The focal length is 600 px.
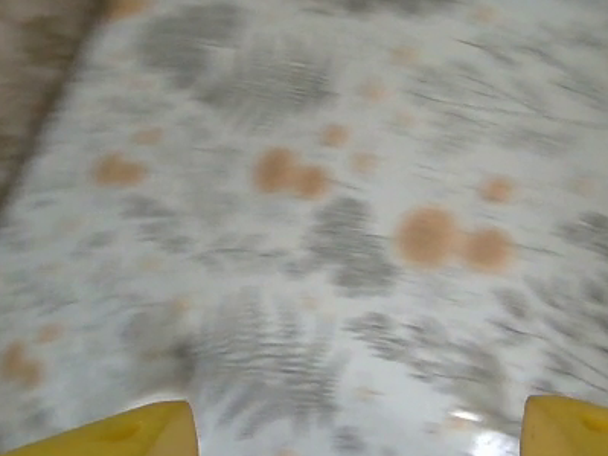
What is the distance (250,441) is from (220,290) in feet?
0.38

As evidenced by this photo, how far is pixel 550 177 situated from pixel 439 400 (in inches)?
5.67

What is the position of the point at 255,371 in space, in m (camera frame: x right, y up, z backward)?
(-0.033, -0.099, -0.421)

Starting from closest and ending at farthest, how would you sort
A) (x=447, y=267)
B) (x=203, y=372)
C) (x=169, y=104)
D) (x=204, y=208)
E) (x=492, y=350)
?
(x=492, y=350), (x=447, y=267), (x=203, y=372), (x=204, y=208), (x=169, y=104)

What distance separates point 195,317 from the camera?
469mm

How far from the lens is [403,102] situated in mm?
416

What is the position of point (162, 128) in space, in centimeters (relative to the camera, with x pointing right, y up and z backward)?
(-13.3, 9.4, -57.0)

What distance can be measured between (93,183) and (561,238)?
1.493 feet

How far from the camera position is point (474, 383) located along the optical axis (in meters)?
0.33

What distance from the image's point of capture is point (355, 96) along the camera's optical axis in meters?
0.44

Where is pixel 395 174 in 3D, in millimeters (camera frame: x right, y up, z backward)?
(62, 36, -402)

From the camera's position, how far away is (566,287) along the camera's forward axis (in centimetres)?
31.5

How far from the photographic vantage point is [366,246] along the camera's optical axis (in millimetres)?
398

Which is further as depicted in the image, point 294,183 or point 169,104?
point 169,104

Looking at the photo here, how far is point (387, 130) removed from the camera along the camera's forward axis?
1.367 ft

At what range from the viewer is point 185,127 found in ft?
1.81

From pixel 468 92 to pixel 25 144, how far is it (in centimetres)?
59.4

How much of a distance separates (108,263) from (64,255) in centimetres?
7.2

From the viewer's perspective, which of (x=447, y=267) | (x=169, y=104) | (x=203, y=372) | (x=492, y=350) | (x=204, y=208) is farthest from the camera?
(x=169, y=104)

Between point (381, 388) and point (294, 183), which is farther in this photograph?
point (294, 183)

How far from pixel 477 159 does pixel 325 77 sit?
0.16 meters

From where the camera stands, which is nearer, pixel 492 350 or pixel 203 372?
pixel 492 350

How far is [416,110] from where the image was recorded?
407 mm
